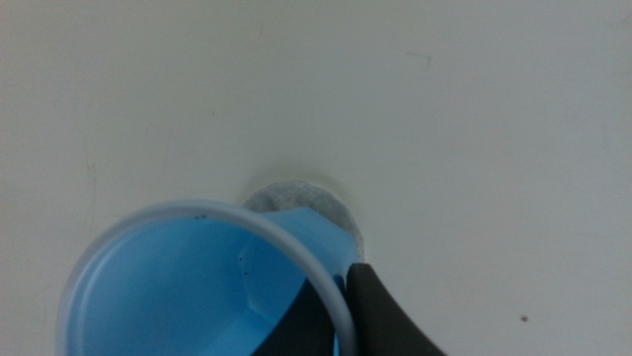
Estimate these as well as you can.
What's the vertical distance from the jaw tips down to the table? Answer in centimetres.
About 13.9 cm.
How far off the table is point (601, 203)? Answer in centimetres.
About 0.0 cm.
